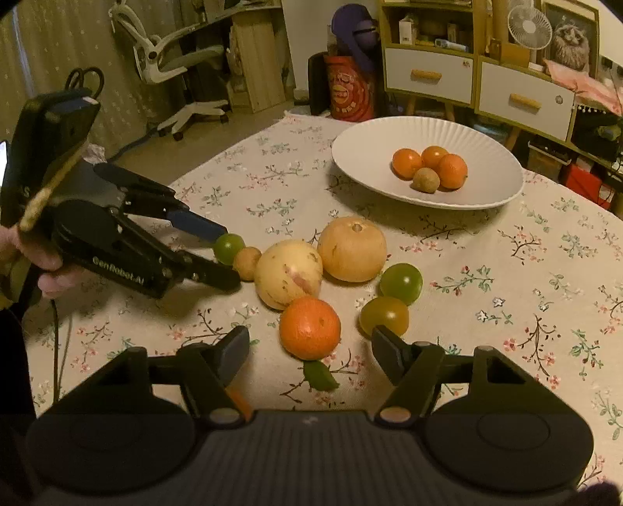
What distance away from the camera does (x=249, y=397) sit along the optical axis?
6.50 inches

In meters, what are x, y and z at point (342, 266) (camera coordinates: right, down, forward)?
(0.023, 0.001, 0.198)

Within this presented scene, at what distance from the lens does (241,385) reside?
0.563 feet

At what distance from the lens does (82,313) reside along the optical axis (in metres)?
0.23

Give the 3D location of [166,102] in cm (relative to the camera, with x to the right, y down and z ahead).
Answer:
(-105.2, -119.2, 170.6)

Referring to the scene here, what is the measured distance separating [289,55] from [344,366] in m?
2.01

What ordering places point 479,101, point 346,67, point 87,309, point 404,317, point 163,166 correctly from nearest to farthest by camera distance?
point 404,317 → point 87,309 → point 479,101 → point 346,67 → point 163,166

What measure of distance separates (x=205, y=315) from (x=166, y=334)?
0.118 feet

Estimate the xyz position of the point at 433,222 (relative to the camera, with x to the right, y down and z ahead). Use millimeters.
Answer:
(118, -40, 256)

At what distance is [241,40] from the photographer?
4.258ft

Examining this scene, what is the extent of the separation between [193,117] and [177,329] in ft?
6.54

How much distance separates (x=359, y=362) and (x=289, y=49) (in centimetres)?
193.8

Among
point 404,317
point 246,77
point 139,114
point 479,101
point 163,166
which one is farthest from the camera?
point 139,114

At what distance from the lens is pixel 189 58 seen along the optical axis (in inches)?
50.64

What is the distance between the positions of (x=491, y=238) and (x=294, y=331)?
0.643 feet

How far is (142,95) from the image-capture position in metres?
1.55

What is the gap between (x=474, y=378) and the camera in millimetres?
64

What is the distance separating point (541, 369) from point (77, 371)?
360mm

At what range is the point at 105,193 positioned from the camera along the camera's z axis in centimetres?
16.7

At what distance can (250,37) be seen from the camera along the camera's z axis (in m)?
1.33

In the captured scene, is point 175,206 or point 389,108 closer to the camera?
point 175,206

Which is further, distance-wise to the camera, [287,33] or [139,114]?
[139,114]

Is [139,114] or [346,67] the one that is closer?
[346,67]
